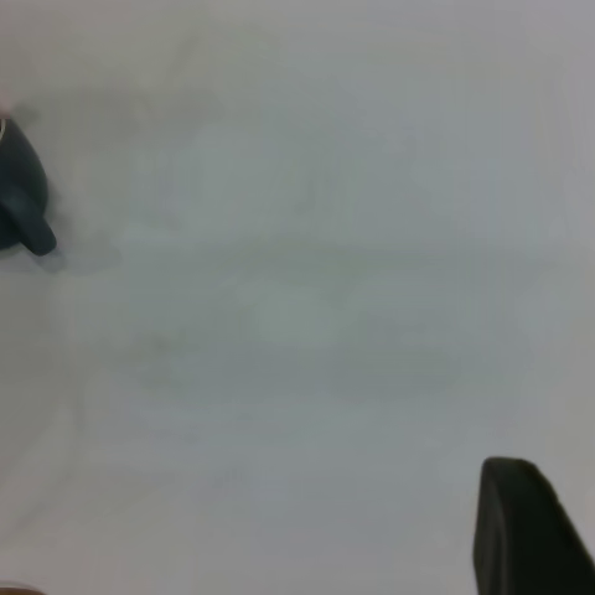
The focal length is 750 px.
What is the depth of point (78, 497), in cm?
46.8
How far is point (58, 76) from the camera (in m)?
0.644
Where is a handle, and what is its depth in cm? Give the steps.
Pixel: (37, 238)
Edges: (6, 187), (47, 252)
Span in pixels = √((47 − 6)² + (252 − 187)²) = 77 px
Physical span ≈ 5.5 cm
Depth = focal length × physical span / span in pixels = 750 × 5.5 / 77 = 53.6 cm
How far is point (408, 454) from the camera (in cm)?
48.3
